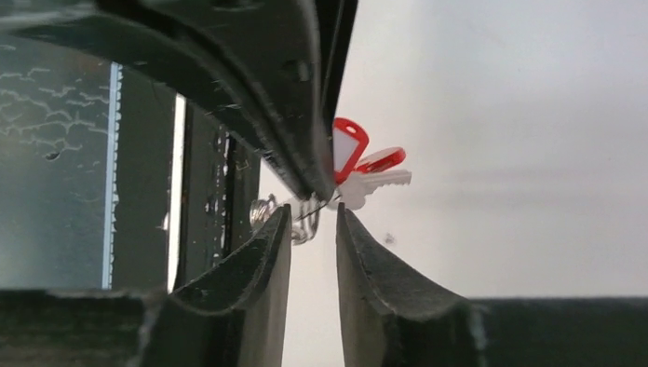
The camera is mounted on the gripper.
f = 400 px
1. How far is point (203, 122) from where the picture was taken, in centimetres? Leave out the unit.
43.2
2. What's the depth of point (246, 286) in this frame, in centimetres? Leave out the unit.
7.8
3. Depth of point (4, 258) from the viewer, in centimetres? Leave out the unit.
42.1
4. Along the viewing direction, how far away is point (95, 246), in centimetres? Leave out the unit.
42.9
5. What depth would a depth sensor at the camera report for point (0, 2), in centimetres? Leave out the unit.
6.2
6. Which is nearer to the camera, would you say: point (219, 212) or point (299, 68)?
point (299, 68)
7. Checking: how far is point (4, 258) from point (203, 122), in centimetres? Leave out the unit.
25.6
